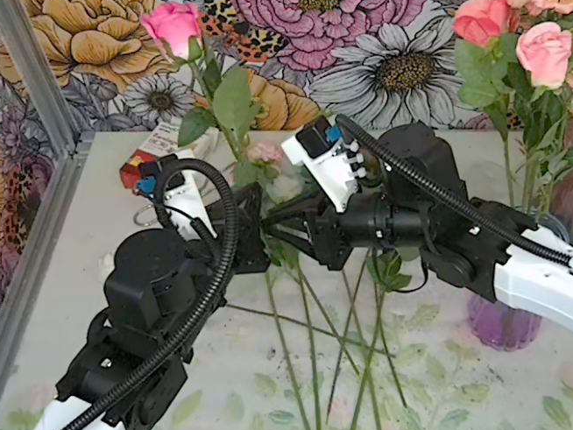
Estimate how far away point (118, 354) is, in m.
0.566
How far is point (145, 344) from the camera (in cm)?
57.0
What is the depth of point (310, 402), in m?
0.914
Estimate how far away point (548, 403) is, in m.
0.912
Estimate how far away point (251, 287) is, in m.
1.023
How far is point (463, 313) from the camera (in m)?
0.994
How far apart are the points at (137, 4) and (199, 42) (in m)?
0.481
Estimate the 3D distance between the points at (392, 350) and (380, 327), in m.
0.037
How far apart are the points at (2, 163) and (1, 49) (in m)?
0.181
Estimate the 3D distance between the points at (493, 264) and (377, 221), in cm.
13.7
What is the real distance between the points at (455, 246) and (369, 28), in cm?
60.7
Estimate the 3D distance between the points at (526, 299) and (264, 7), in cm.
70.0
